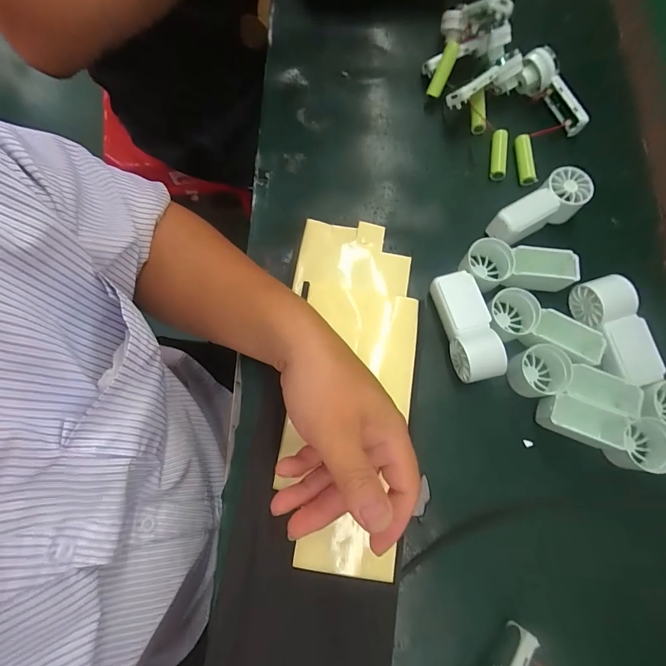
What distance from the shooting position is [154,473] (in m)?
0.28

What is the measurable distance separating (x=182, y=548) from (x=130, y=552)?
43 millimetres

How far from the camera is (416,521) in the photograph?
0.973 feet

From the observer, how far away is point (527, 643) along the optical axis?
0.26 meters

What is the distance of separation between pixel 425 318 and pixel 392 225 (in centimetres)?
9.5

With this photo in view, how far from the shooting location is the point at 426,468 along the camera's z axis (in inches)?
12.15

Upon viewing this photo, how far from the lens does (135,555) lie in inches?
10.66

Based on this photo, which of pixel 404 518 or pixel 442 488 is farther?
pixel 442 488

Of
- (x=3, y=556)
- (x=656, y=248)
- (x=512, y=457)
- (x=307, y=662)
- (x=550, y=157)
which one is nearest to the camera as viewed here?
(x=3, y=556)

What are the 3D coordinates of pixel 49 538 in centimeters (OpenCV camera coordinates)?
(-14.8, 10.7, 19.7)

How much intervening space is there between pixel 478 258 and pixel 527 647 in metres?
0.30

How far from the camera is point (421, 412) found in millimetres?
320

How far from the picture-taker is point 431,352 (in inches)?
13.04

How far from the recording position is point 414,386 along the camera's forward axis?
32.3 cm

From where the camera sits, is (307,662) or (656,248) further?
(656,248)

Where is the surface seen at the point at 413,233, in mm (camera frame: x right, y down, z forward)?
(77, -94, 360)

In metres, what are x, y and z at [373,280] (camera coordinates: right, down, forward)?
(0.036, -0.047, 0.337)

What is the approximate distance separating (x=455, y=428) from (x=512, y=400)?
0.177 feet

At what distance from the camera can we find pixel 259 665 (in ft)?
0.88

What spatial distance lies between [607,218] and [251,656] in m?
0.49

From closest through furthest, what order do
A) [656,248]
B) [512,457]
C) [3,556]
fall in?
1. [3,556]
2. [512,457]
3. [656,248]

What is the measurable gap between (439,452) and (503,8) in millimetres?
408

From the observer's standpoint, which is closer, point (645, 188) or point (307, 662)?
point (307, 662)
